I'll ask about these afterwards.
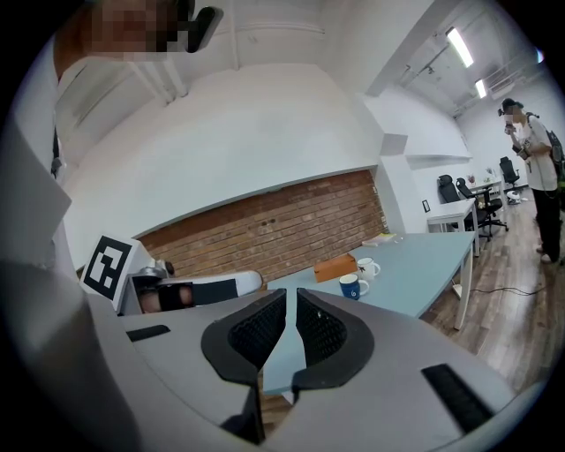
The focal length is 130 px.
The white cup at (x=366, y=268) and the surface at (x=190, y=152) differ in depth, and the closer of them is the white cup at (x=366, y=268).
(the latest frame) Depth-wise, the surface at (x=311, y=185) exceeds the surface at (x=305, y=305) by 989mm.
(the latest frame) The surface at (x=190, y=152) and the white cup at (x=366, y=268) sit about 1357mm from each other.
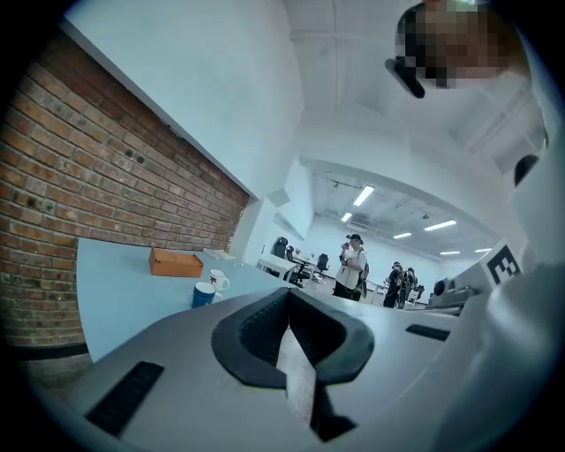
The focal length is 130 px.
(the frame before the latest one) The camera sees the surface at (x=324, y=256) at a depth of 1029mm.
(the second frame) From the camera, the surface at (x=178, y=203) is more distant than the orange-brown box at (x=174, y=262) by 231mm.
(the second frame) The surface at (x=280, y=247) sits 2725mm from the camera.
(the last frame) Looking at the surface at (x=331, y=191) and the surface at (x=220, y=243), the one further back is the surface at (x=331, y=191).
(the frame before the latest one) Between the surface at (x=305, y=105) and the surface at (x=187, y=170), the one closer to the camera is the surface at (x=187, y=170).
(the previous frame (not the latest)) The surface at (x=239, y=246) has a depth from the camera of 966mm.
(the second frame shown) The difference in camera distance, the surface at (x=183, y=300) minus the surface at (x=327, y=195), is -3795mm.
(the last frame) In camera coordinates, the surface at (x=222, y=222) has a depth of 1154mm.
